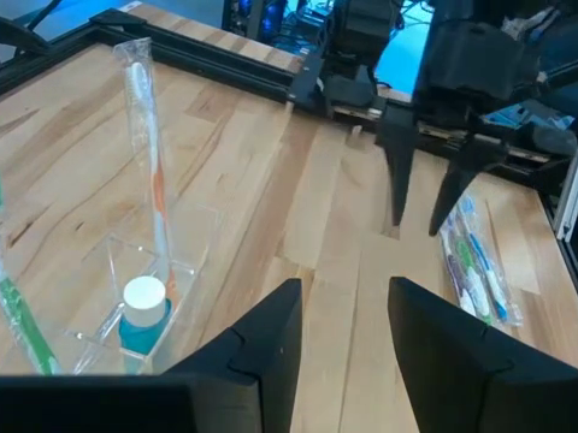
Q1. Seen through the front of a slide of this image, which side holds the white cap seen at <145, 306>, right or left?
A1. Left.

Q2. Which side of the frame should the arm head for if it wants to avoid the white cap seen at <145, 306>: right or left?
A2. Right.

